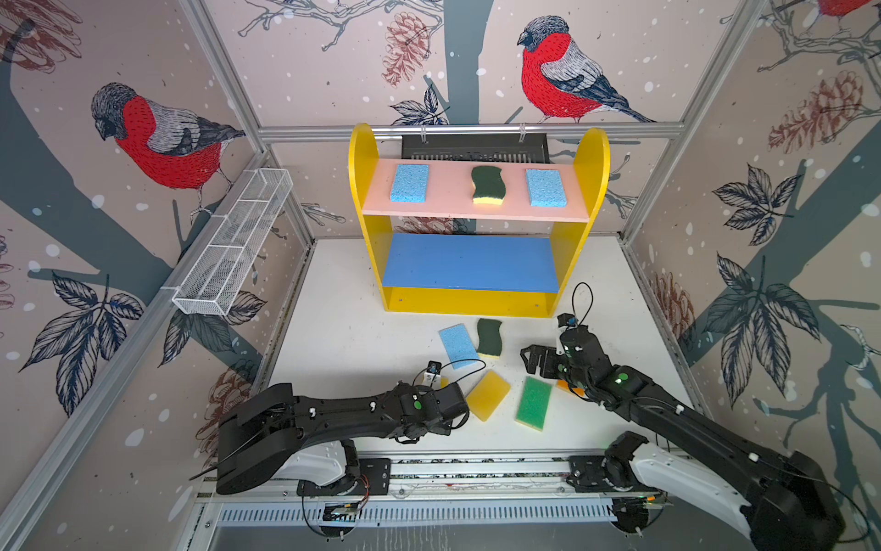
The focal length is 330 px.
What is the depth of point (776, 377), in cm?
68.4
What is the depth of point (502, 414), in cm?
83.5
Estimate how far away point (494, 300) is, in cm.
103.6
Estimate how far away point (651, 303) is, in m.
1.105
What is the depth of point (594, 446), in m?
0.789
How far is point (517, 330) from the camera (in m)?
0.989
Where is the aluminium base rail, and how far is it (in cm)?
(400, 474), 76.2 cm
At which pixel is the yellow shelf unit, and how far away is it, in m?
(488, 273), 0.950 m
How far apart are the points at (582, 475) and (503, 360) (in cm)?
31.0
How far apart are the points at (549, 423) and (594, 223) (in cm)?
49.6
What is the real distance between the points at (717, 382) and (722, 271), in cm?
28.7
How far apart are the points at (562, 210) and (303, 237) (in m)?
0.937
